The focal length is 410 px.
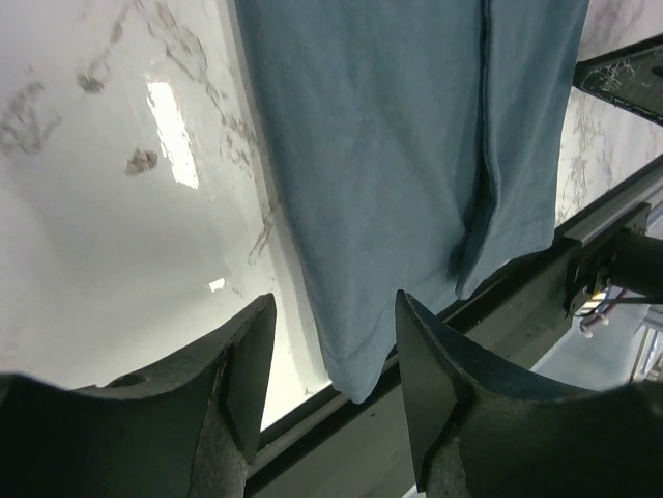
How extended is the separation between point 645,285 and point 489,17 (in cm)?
36.2

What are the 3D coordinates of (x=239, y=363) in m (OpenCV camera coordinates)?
(-0.023, 0.026, 0.095)

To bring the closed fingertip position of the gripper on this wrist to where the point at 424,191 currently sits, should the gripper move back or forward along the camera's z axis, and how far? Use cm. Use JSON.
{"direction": "forward", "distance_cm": 6.0}

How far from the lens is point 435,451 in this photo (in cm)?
8.5

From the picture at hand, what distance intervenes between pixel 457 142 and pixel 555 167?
12.2 centimetres

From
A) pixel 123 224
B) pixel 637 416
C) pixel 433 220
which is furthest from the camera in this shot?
pixel 433 220

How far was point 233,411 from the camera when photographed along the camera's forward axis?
0.294 feet

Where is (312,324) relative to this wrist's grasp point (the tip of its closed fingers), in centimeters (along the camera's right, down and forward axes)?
(-1.1, 1.7, 5.0)

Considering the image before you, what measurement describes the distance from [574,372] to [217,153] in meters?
0.576

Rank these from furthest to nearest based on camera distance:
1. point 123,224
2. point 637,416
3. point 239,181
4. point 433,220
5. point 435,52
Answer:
point 433,220 → point 435,52 → point 239,181 → point 123,224 → point 637,416

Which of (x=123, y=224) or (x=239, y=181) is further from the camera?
(x=239, y=181)

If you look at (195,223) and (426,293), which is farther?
(426,293)

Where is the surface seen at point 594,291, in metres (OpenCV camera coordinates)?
(0.274, 0.043, 0.429)

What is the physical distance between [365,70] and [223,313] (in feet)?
0.379

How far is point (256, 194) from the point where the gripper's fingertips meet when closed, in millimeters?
51

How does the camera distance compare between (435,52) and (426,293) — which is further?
(426,293)

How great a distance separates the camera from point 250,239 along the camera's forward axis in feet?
0.530

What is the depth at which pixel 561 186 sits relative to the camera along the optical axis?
1.096 feet

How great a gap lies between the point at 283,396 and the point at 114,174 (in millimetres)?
131

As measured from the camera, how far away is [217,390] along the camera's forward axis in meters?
0.078

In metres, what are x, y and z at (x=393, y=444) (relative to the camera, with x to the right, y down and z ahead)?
(0.039, 0.135, 0.282)

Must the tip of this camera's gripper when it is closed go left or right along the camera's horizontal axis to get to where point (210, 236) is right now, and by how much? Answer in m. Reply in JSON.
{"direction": "left", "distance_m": 0.045}

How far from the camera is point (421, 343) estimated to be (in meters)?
0.099

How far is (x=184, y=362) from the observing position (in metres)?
0.084

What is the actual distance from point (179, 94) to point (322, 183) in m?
0.062

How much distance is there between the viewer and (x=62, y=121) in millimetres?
111

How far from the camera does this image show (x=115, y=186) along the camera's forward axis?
0.125 meters
